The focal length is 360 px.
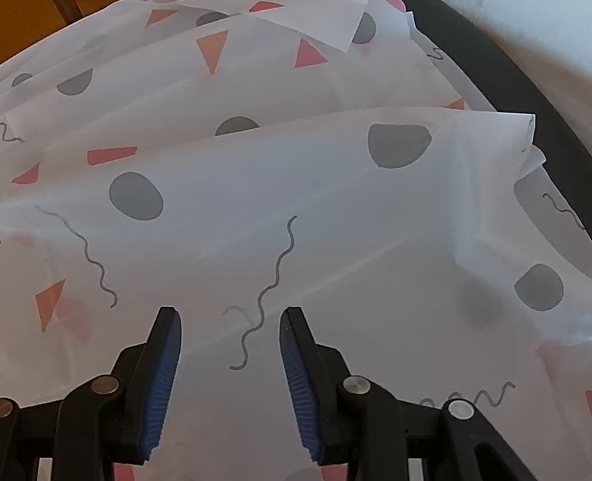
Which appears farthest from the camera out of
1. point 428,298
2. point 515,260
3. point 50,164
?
point 50,164

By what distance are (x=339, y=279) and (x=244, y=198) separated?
0.064 meters

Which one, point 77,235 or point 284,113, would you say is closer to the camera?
point 77,235

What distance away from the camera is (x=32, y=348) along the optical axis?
0.166m

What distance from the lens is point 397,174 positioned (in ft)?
0.540

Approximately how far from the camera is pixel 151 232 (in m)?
0.186

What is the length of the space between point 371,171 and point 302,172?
33 mm

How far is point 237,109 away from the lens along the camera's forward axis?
0.229 meters

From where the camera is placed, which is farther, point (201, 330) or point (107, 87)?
point (107, 87)

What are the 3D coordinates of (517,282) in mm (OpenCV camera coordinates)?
(118, 23, 162)

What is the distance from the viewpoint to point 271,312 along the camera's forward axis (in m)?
0.178

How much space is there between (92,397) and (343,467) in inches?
5.33

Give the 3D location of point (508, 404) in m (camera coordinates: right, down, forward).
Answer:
(0.123, 0.090, 0.159)

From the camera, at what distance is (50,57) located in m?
0.250

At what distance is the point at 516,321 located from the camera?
175 millimetres

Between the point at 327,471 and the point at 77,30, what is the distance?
403 millimetres

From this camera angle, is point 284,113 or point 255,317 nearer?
point 255,317

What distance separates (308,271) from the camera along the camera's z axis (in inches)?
7.29

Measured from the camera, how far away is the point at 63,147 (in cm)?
21.2

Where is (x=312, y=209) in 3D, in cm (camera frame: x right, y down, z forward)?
(0.8, -1.6, 17.8)

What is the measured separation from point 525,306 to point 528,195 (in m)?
0.088

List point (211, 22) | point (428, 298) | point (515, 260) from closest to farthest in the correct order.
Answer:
1. point (515, 260)
2. point (428, 298)
3. point (211, 22)

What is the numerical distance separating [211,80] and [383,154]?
0.144m
